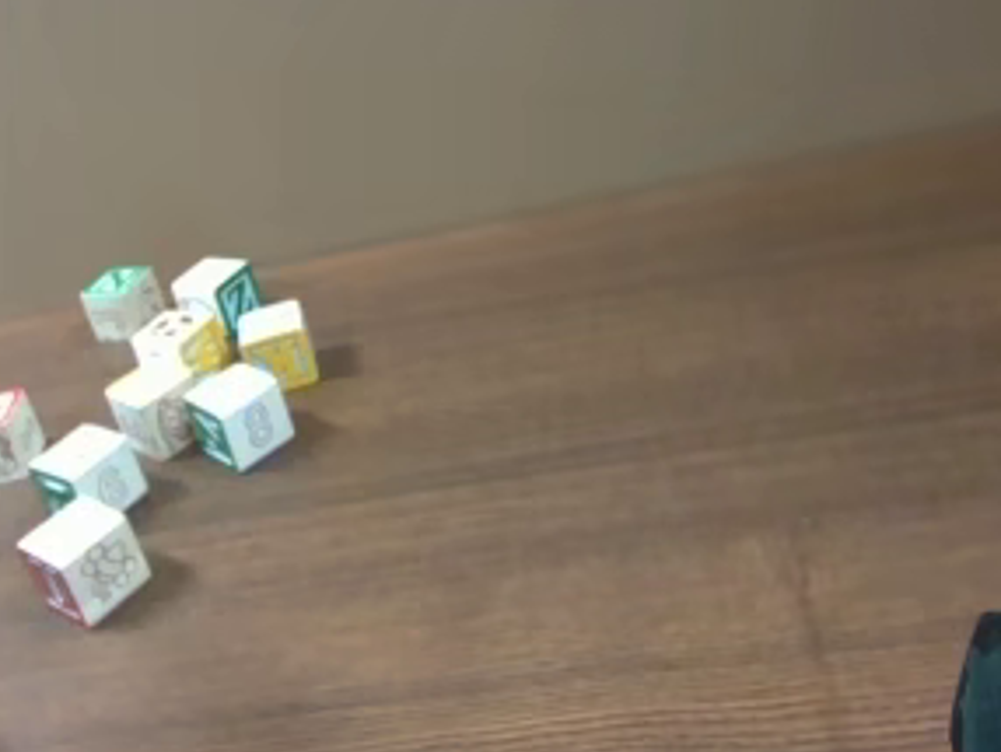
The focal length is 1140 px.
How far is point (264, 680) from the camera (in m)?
0.36
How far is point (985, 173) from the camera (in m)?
0.54
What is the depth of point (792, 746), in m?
0.29
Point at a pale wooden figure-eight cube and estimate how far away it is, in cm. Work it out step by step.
Position in the image: (82, 547)
Endpoints: (53, 515), (118, 602)
Span in the image = √((118 − 53)² + (602 − 515)²) = 109 px
Real span ≈ 3.9 cm
Depth = focal length × real span ÷ span in the image = 1140 × 3.9 ÷ 109 = 40.8 cm
